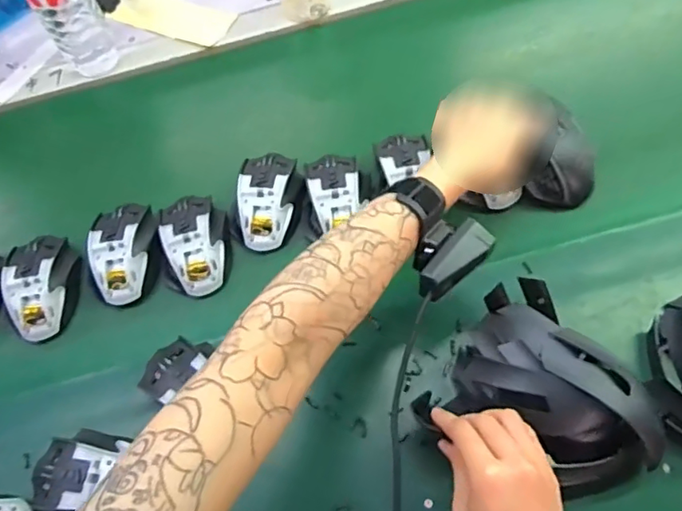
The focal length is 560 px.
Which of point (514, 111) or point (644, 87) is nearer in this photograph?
point (514, 111)

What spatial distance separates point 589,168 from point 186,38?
533 millimetres

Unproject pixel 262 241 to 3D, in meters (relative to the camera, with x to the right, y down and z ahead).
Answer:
(-0.083, -0.015, 0.584)

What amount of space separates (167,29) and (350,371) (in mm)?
536

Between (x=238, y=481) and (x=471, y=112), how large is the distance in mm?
412

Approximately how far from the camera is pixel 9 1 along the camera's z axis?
0.846 m

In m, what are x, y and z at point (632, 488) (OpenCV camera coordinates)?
(0.228, 0.183, 0.450)

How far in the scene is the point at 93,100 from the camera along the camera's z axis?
0.731 metres

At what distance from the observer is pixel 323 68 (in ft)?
2.538

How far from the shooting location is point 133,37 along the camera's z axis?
76.1 cm

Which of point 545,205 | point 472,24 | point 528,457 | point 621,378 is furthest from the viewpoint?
point 472,24

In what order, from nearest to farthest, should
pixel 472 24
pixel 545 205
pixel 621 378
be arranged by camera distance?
pixel 621 378, pixel 545 205, pixel 472 24

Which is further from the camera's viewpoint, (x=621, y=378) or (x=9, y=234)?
(x=9, y=234)

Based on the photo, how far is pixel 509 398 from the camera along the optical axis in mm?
433

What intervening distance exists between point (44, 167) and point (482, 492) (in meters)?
0.658

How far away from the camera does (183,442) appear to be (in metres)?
0.292

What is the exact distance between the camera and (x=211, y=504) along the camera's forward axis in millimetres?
289

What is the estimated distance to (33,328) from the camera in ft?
1.813

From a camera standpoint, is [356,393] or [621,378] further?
[356,393]

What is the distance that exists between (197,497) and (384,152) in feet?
1.380

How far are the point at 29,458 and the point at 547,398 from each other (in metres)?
0.449

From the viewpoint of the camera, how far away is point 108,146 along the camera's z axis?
0.733 m

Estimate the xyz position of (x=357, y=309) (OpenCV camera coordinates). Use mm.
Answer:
(11, 38, 391)
